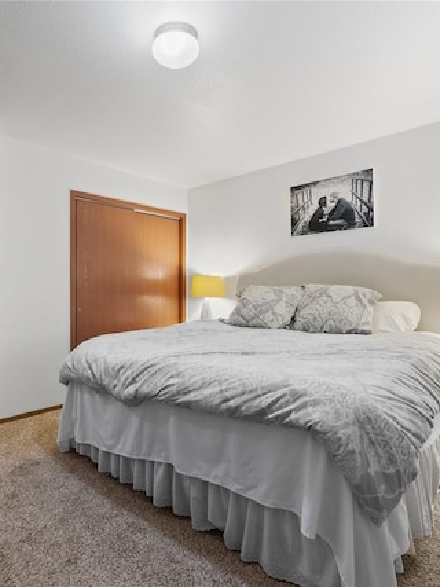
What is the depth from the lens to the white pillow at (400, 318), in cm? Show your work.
Edge pixels: (374, 315), (421, 316)
Real span across the line of sight: about 34.9 cm
Span in the image = sqrt((421 - 374)^2 + (316 - 315)^2) = 47 px
Focal length: about 390 px
Depth = focal length * real span / span in the image = 390 * 34.9 / 47 = 289.6 cm
